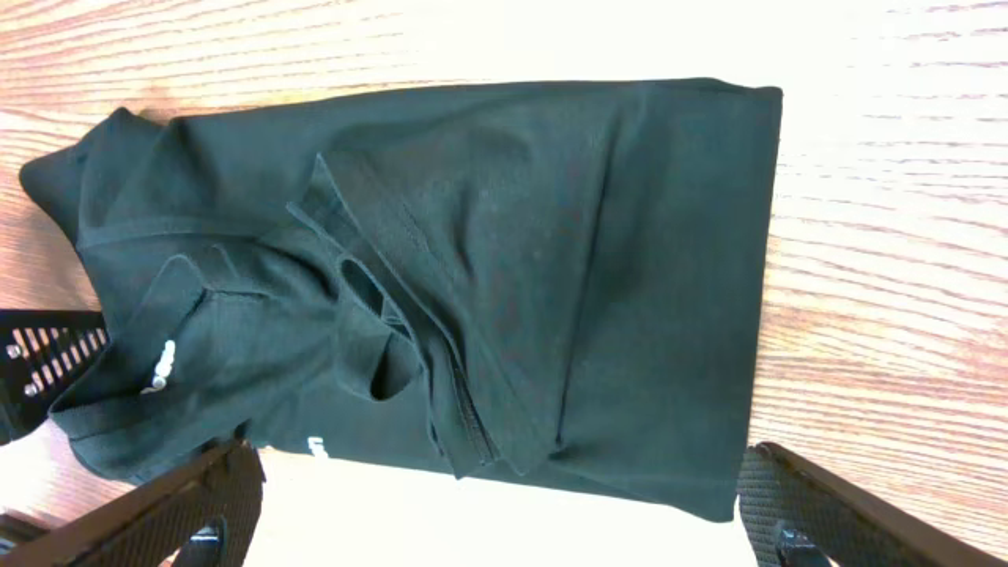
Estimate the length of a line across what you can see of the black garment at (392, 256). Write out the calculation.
Physical size ~ 20.8 cm
Endpoints: (379, 462), (404, 90)
Size in the image = sqrt((404 - 379)**2 + (462 - 90)**2) = 373 px
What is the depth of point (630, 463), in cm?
24.6
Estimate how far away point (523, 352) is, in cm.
23.7
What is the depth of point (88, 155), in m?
0.291
